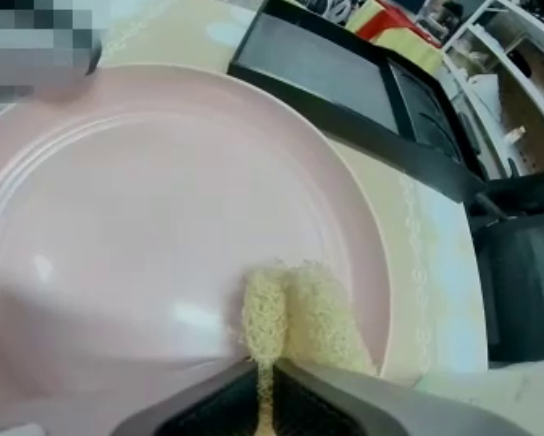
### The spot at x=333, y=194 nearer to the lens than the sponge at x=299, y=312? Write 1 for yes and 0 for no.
0

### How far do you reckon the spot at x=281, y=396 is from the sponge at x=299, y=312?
39 millimeters

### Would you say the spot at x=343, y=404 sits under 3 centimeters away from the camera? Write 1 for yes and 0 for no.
0

